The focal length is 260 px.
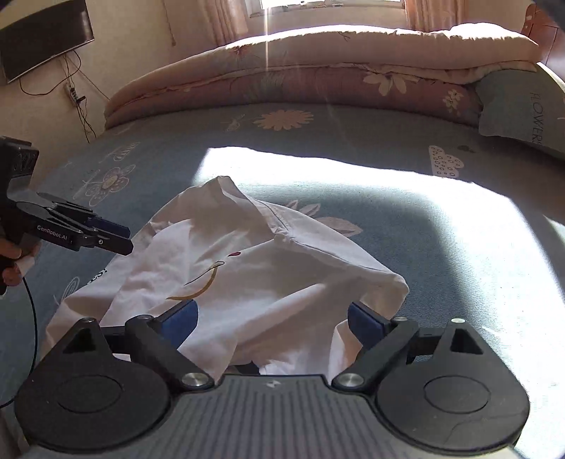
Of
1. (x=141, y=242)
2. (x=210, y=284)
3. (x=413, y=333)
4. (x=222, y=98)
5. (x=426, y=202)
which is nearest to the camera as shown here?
(x=413, y=333)

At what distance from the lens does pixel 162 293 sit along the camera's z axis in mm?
276

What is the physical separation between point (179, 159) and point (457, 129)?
0.662m

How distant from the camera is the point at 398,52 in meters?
0.482

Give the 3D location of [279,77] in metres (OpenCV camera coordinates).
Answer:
(0.020, -0.486, 0.662)

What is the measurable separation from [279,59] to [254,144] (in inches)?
13.43

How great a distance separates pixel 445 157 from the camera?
392 mm

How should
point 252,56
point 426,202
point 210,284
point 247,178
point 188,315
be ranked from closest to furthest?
point 188,315, point 210,284, point 426,202, point 247,178, point 252,56

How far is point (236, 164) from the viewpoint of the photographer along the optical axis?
484mm

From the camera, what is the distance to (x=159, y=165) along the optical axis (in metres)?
0.565

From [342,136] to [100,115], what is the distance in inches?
73.52

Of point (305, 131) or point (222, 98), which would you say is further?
point (222, 98)

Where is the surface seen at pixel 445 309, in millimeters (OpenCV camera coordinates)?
(174, 67, 220)

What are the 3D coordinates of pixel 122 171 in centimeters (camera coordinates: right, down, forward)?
(-40.4, -19.2, 60.6)

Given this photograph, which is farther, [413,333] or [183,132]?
[183,132]

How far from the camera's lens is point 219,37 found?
72.05 inches

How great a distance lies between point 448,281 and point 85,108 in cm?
213.1

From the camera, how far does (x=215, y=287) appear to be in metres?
0.268

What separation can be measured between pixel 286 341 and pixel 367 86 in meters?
0.656

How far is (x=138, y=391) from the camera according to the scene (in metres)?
0.049

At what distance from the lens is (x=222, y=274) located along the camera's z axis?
27.5cm

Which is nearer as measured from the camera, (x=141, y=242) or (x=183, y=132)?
(x=141, y=242)

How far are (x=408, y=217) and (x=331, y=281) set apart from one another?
173 mm
